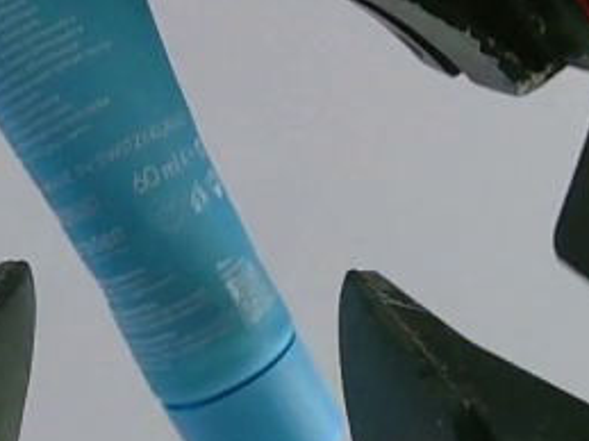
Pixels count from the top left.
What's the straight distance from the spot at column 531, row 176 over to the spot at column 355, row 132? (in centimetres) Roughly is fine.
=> Roughly 13 centimeters.
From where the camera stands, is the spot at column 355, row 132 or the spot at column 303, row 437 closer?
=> The spot at column 303, row 437, it seems.
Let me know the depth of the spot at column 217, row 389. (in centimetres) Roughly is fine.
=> The spot at column 217, row 389 sits about 17 centimeters away.
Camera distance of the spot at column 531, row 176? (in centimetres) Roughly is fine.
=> The camera is 64 centimeters from the spot at column 531, row 176.
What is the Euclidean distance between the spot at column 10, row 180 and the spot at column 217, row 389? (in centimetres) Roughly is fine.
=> Around 45 centimeters.
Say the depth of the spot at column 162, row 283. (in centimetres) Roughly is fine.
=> About 16 centimeters from the camera.
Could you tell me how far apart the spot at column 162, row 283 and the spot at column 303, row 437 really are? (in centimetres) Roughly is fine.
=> 4 centimeters or so.
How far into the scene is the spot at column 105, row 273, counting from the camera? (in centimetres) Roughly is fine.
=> 16 centimeters or so.
